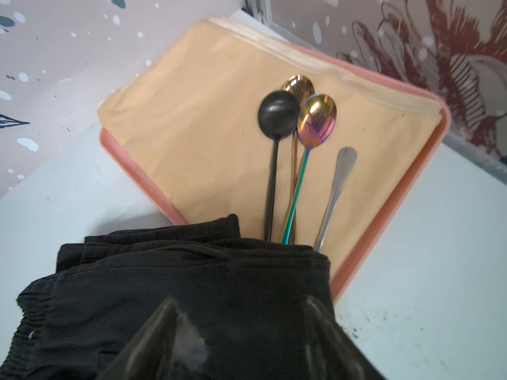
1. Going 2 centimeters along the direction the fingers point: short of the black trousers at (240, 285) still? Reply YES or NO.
YES.
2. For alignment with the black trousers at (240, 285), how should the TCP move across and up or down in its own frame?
Right by 0.1 centimeters and down by 3.1 centimeters.
